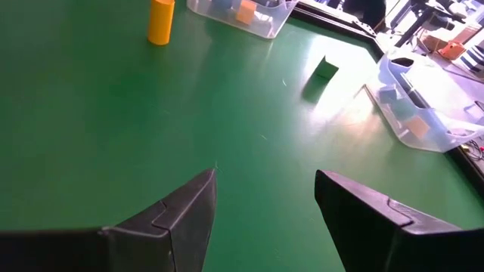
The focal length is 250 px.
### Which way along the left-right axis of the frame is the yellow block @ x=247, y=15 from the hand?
left

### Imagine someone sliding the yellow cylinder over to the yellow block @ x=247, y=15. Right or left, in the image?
right

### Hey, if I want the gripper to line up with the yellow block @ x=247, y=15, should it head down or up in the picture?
up

